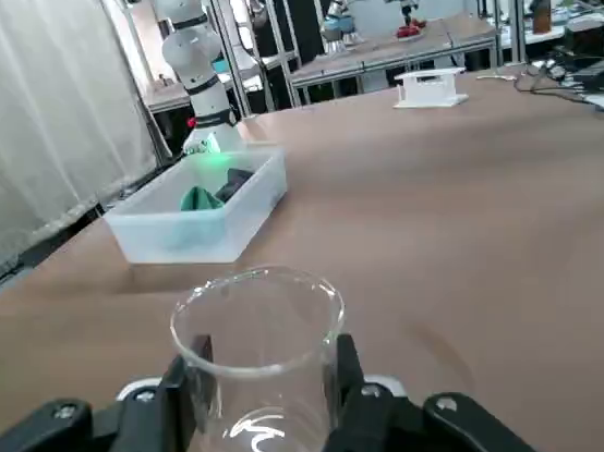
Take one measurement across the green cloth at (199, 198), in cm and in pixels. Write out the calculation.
True size ≈ 6.4 cm
Edges: (183, 198), (217, 198)
Apparent size = 217 - 183 = 34 px
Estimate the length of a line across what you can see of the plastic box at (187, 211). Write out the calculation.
True size ≈ 33.5 cm
Edges: (108, 223), (280, 198)
Apparent size = sqrt((280 - 108)^2 + (223 - 198)^2) = 174 px
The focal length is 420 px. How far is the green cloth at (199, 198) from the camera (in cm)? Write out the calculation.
Distance from the camera = focal length * true size / apparent size = 420 * 6.4 / 34 = 79.1 cm
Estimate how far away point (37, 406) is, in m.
0.487
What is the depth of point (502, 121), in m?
1.036
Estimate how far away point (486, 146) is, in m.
0.905
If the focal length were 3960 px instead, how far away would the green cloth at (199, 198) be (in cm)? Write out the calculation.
Distance from the camera = focal length * true size / apparent size = 3960 * 6.4 / 34 = 745.4 cm
